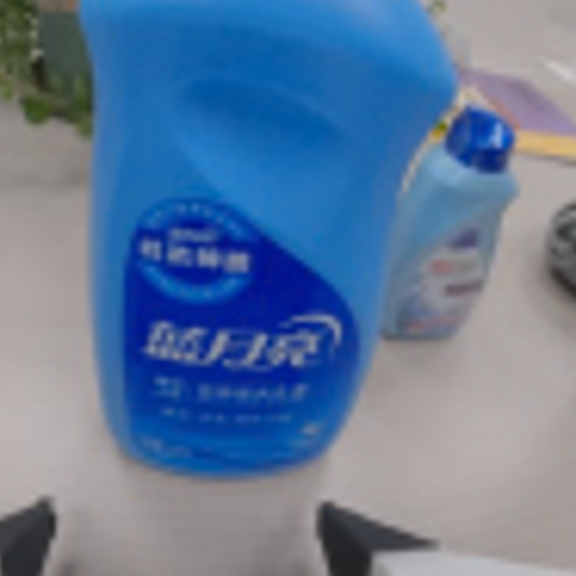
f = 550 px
### Do you see a large blue bottle anywhere? Answer yes or no.
Yes

### Pick the nearer of the surface at (232, 325) and the small blue bottle.
The surface at (232, 325)

